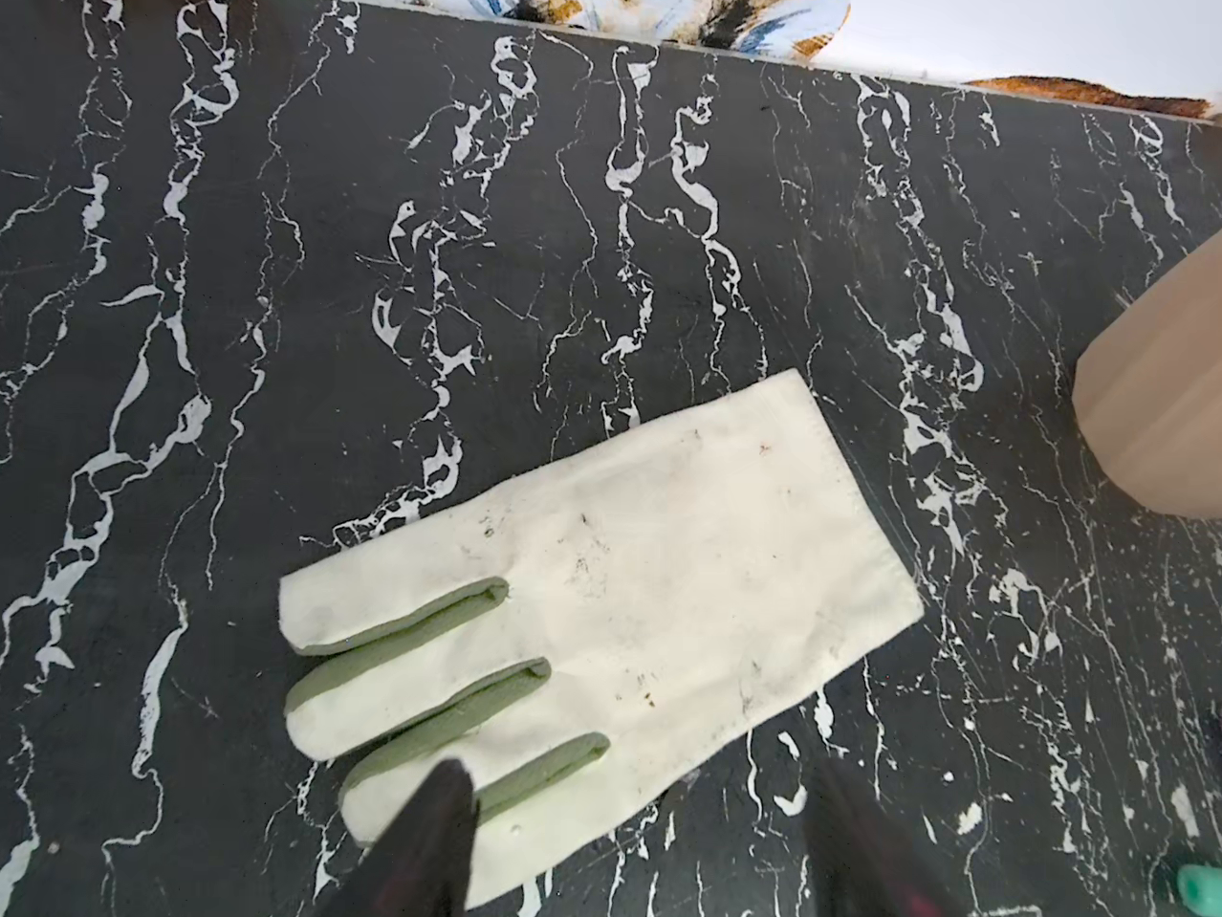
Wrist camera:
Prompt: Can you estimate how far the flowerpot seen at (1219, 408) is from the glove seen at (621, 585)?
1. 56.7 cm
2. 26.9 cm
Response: 2.

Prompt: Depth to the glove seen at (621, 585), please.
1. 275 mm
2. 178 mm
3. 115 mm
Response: 1.

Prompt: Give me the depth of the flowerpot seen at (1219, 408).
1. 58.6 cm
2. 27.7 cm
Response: 2.

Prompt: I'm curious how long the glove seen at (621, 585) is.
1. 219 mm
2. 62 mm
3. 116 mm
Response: 1.

